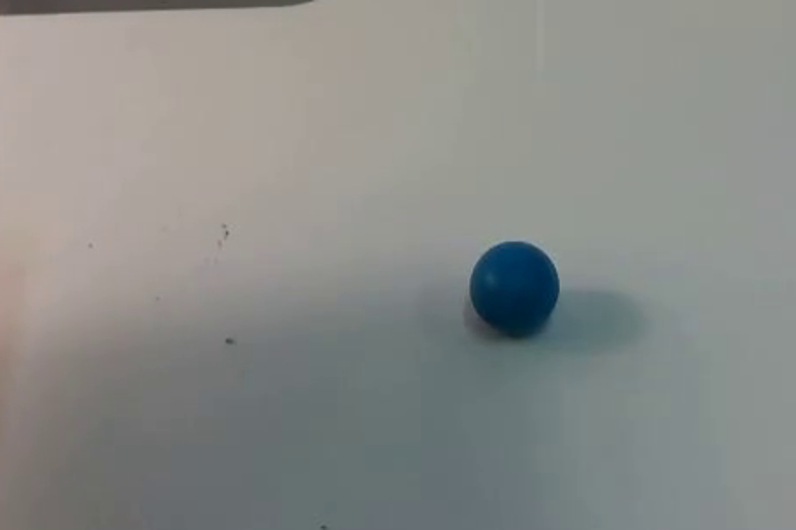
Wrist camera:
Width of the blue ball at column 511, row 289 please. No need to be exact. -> 4 cm
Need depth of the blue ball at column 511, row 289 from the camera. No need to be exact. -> 47 cm
